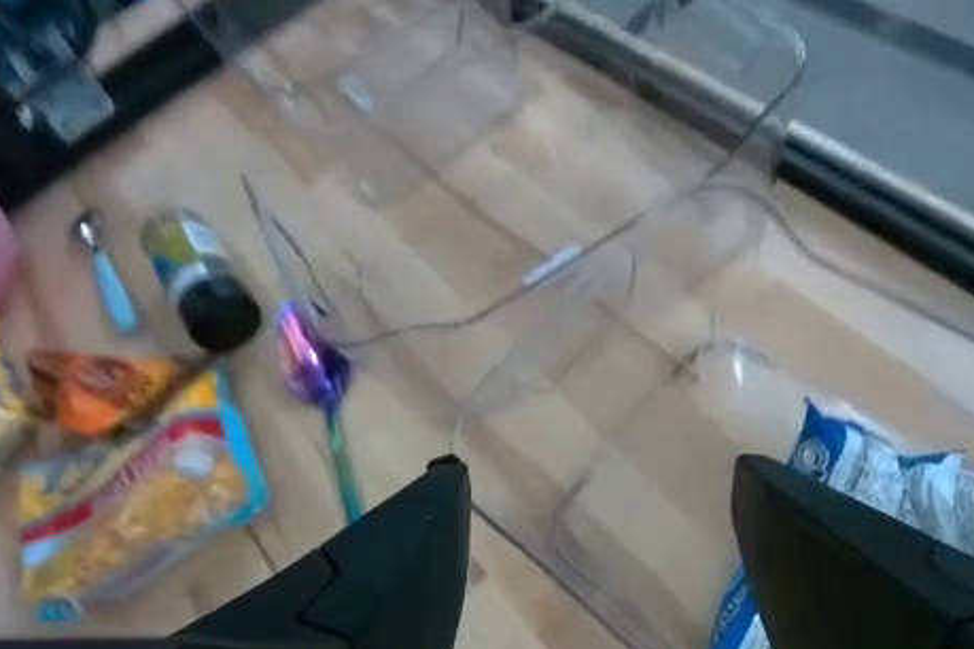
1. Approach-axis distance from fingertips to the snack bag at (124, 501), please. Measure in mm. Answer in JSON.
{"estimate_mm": 204}
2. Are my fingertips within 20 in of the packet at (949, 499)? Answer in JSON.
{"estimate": true}
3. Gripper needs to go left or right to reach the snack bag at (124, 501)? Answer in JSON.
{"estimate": "left"}
